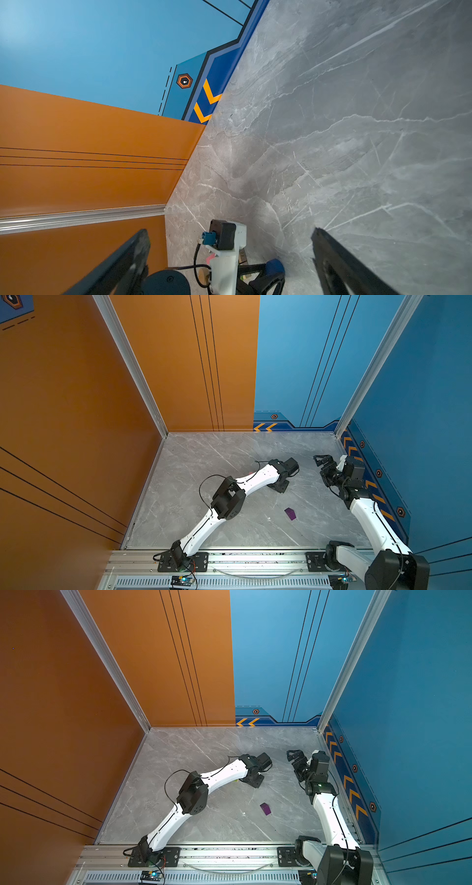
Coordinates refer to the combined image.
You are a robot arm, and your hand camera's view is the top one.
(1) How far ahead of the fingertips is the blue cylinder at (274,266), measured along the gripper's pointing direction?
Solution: 9.8cm
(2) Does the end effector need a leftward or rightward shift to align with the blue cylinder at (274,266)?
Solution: right
